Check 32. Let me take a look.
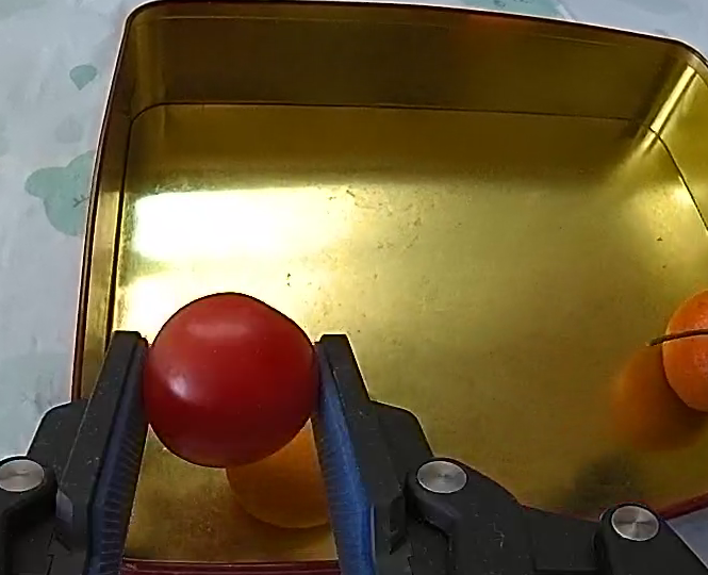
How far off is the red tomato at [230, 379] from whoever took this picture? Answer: About 10.4 centimeters from the camera.
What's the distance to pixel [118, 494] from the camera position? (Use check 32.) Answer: 8.1 centimeters from the camera.
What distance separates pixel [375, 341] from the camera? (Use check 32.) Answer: Somewhere near 20.0 centimeters.
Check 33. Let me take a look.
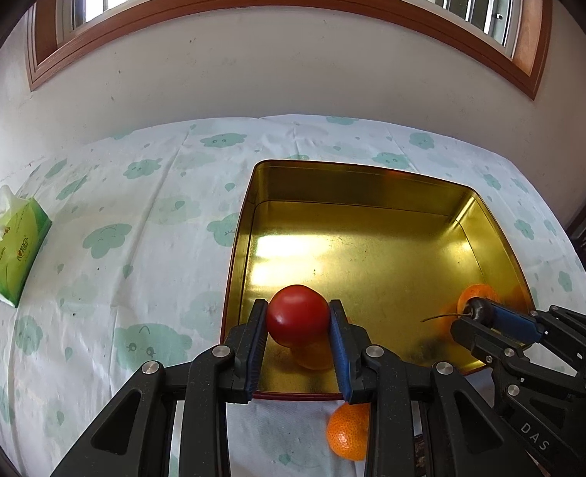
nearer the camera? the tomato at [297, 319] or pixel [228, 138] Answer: The tomato at [297, 319], I think.
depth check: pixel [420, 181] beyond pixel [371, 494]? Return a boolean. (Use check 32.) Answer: true
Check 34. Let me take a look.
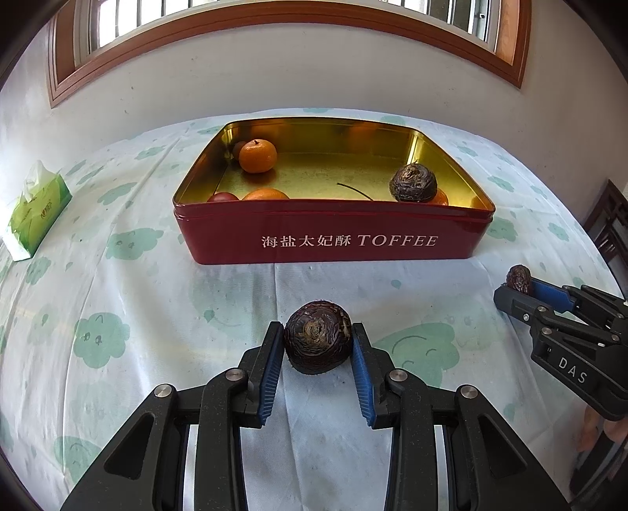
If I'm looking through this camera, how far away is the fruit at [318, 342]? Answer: 10.2 centimeters, roughly.
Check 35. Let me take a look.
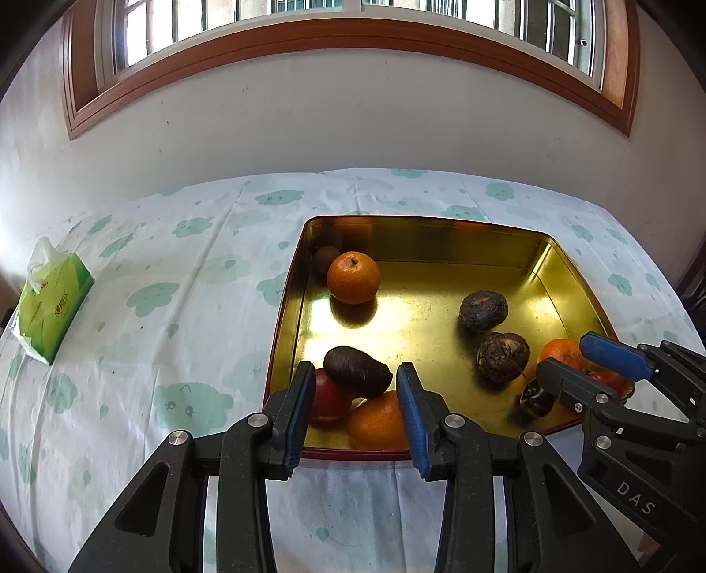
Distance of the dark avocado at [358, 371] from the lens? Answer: Approximately 12.1 centimeters.
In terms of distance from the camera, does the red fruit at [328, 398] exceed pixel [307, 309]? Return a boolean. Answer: false
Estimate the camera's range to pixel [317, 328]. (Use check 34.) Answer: I'd say 10.6 centimeters.
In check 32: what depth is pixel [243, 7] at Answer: Approximately 20.5 centimeters.
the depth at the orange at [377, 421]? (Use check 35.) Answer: Depth: 12.4 centimeters.
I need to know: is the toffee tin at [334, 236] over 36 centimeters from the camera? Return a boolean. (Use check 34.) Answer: false
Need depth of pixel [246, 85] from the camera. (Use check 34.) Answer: I'd say 45.2 centimeters.
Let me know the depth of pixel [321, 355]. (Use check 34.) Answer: Roughly 10.1 centimeters from the viewpoint.
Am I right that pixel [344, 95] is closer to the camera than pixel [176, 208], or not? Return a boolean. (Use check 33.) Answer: false
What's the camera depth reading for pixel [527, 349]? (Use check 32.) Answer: 20.9 centimeters from the camera.
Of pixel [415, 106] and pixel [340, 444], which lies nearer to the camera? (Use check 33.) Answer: That would be pixel [340, 444].
